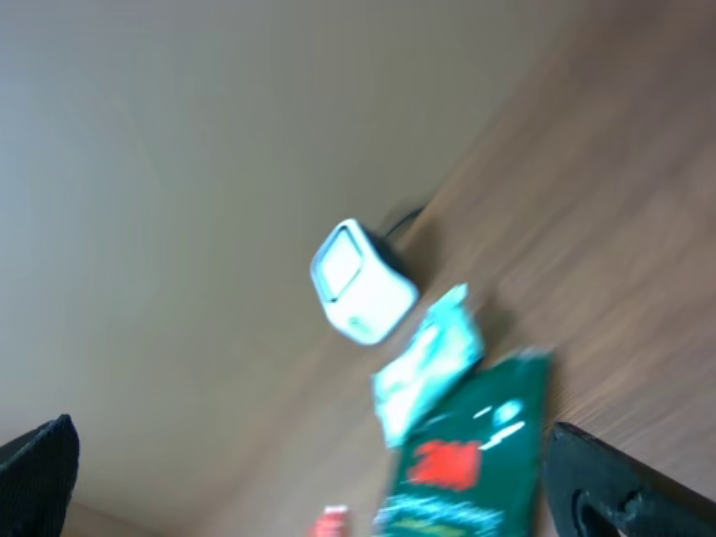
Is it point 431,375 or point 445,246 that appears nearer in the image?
point 431,375

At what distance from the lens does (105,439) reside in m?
0.848

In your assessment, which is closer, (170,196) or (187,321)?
(170,196)

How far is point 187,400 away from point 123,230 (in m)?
0.324

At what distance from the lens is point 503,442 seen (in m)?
0.299

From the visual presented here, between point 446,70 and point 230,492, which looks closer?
point 446,70

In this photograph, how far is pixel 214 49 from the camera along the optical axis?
1.733 feet

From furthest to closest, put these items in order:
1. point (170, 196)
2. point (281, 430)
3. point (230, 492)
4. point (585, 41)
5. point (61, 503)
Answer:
1. point (230, 492)
2. point (281, 430)
3. point (170, 196)
4. point (585, 41)
5. point (61, 503)

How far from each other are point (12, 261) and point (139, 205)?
0.744 feet

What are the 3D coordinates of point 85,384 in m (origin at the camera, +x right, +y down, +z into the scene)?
(-0.464, 0.197, 0.780)

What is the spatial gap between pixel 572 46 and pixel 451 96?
0.126 metres

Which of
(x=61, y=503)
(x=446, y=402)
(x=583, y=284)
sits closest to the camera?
(x=61, y=503)

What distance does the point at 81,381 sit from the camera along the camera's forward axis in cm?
77.7

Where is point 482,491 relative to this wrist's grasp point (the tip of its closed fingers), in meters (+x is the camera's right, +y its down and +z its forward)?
(0.082, 0.096, 0.196)

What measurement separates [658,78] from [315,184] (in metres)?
0.367

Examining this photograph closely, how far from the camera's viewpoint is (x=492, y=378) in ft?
1.113

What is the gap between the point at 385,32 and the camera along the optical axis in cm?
52.7

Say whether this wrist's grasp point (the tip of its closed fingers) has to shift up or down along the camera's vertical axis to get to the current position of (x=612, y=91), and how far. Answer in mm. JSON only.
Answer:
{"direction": "up", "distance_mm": 176}

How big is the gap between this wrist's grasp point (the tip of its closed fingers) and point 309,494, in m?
0.468

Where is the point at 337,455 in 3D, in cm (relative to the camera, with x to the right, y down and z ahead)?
(-2.2, 19.3, 49.8)

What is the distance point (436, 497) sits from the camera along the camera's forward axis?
0.319 m

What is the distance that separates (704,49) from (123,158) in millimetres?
582

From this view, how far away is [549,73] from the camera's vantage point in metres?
0.515

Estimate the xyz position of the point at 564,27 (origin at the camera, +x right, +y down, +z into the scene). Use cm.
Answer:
(21.7, -25.5, 53.1)

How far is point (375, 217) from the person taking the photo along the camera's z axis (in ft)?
2.099

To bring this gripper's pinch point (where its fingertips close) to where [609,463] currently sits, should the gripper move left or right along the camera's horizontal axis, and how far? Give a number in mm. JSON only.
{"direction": "right", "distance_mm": 48}

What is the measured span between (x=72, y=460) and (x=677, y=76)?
41.5 cm
